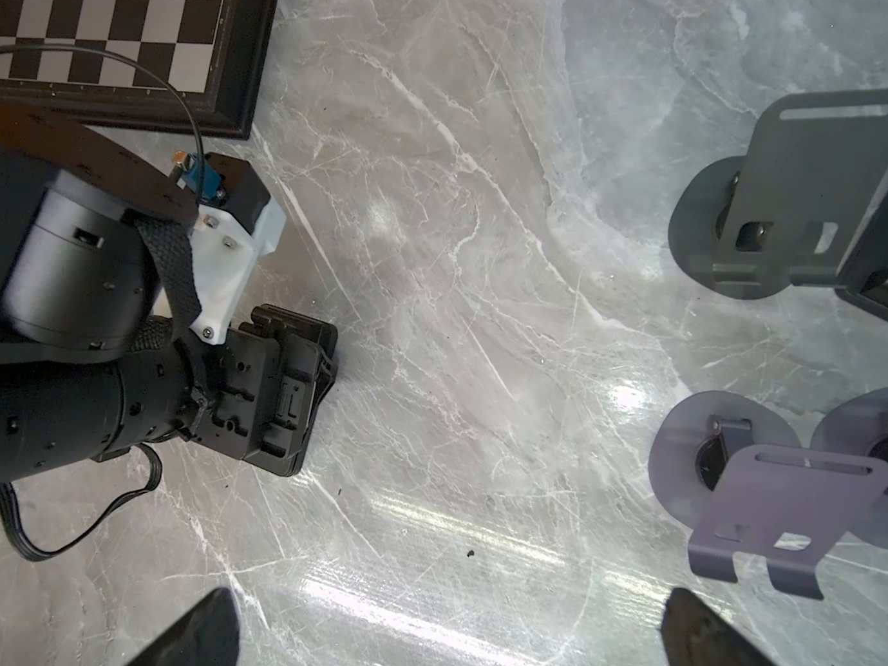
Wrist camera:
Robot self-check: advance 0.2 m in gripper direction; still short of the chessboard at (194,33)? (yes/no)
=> yes
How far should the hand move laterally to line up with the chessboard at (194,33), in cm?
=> 20.4 cm to the left
